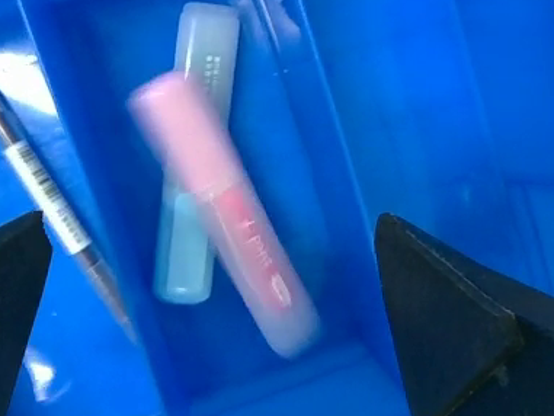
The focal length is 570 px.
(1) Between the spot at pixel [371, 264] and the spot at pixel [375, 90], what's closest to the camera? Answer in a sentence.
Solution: The spot at pixel [371, 264] is closer to the camera.
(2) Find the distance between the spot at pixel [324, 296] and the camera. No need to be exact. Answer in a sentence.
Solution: I'd say 250mm.
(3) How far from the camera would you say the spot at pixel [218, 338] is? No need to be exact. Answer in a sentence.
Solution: The depth is 247mm.
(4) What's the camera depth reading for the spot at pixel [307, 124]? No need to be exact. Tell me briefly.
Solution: Somewhere near 221mm.
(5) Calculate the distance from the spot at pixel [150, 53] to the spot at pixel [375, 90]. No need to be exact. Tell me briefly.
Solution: Close to 97mm.
